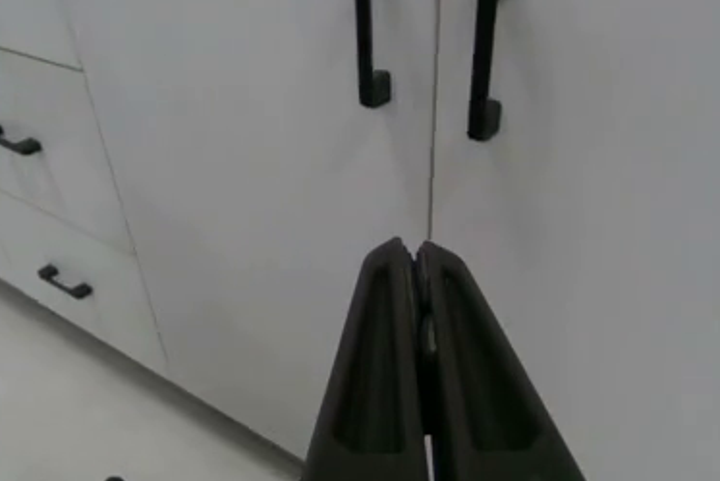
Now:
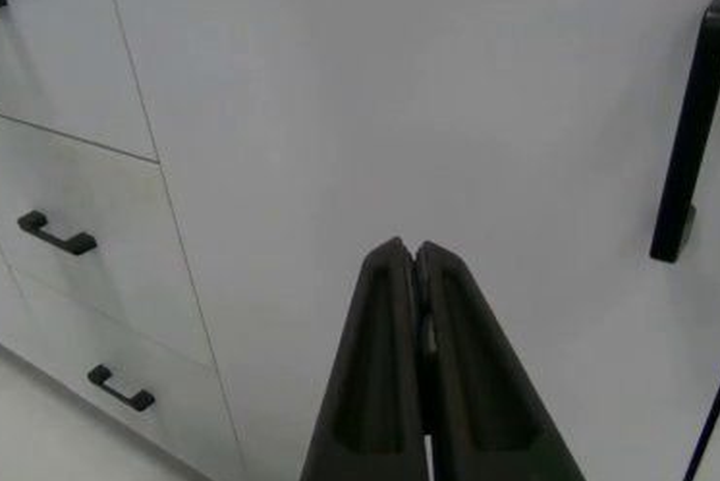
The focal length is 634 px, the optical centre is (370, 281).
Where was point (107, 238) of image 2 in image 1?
[50, 143]
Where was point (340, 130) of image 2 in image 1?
[195, 33]
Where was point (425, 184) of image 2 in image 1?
[248, 70]
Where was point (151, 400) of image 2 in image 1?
[89, 290]
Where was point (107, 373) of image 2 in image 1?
[54, 271]
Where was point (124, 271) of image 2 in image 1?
[62, 172]
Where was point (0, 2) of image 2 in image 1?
out of view
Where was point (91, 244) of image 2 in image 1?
[37, 147]
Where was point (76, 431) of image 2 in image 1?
[30, 334]
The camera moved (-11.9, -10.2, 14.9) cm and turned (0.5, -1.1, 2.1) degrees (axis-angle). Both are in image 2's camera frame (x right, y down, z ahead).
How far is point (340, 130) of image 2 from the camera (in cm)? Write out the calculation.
Match in image 1: (195, 33)
Lens distortion: small
Without the rotation = (195, 33) rotated by (-0.5, 1.1, -2.1) degrees = (200, 47)
Parallax in x = 200 - 340 = -140 px
Pixels from centre = 200 - 370 = -170 px
Depth = (focal length * move right - pixels from centre * move ahead) / parallax = (634 * (-11.9) - (-170) * 14.9) / (-140) = (-7544.6 - (-2533)) / (-140) = -5011.6 / (-140) = 35.8 cm
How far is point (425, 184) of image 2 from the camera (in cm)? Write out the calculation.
Match in image 1: (248, 70)
Lens distortion: small
Without the rotation = (248, 70) rotated by (-0.5, 1.1, -2.1) degrees = (253, 81)
Parallax in x = 253 - 425 = -172 px
Pixels from centre = 253 - 370 = -117 px
Depth = (focal length * move right - pixels from centre * move ahead) / parallax = (634 * (-11.9) - (-117) * 14.9) / (-172) = (-7544.6 - (-1743.3)) / (-172) = -5801.3 / (-172) = 33.7 cm
